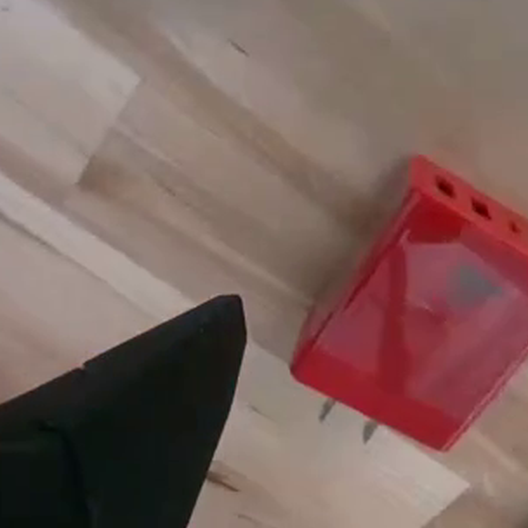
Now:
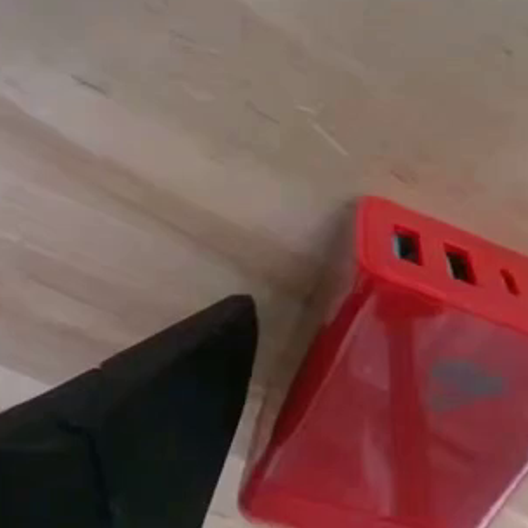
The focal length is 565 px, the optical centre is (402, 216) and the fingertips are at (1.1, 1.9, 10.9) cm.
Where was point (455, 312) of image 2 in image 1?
[471, 227]
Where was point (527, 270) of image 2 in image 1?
[527, 226]
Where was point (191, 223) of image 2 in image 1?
[285, 160]
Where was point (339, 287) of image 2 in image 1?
[387, 215]
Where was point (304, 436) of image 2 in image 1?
[342, 322]
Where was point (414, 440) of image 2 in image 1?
[424, 328]
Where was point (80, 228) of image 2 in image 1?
[205, 150]
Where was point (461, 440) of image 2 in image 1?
[465, 332]
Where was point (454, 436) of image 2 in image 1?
[460, 328]
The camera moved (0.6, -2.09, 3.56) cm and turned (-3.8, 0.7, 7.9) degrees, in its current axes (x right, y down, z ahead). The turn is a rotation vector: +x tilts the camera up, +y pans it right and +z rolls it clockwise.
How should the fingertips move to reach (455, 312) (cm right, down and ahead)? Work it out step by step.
Match in image 1: (471, 227)
Lens distortion: small
With the camera's turn undone = (471, 227) rotated by (3.8, -0.7, -7.9) degrees = (462, 181)
Parallax in y = 181 - 312 = -131 px
Pixels from centre = 181 - 216 = -35 px
Depth = (focal length * move down - pixels from centre * move ahead) / parallax = (565 * (-2.09) - (-35) * 3.56) / (-131) = (-1180.85 - (-124.6)) / (-131) = -1056.25 / (-131) = 8.1 cm
Right of the camera = (x - centre x) * depth / focal length = (455 - 402) * 8.1 / 565 = 0.8 cm
Down from the camera = (y - centre y) * depth / focal length = (312 - 216) * 8.1 / 565 = 1.4 cm
From the fingertips = (right, down, depth) - fingertips = (0.8, 1.4, 8.1) - (1.1, 1.9, 10.9) = (-0.3, -0.5, -2.8) cm
Would the fingertips close on that exact spot? maybe
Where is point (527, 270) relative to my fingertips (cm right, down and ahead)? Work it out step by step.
Match in image 1: (527, 226)
Lens distortion: small
With the camera's turn undone = (527, 226) rotated by (3.8, -0.7, -7.9) degrees = (518, 172)
Parallax in y = 172 - 270 = -98 px
Pixels from centre = 172 - 216 = -44 px
Depth = (focal length * move down - pixels from centre * move ahead) / parallax = (565 * (-2.09) - (-44) * 3.56) / (-98) = (-1180.85 - (-156.64)) / (-98) = -1024.21 / (-98) = 10.5 cm
Right of the camera = (x - centre x) * depth / focal length = (527 - 402) * 10.5 / 565 = 2.3 cm
Down from the camera = (y - centre y) * depth / focal length = (270 - 216) * 10.5 / 565 = 1.0 cm
From the fingertips = (right, down, depth) - fingertips = (2.3, 1.0, 10.5) - (1.1, 1.9, 10.9) = (1.2, -0.9, -0.4) cm
Would the fingertips close on that exact spot? yes
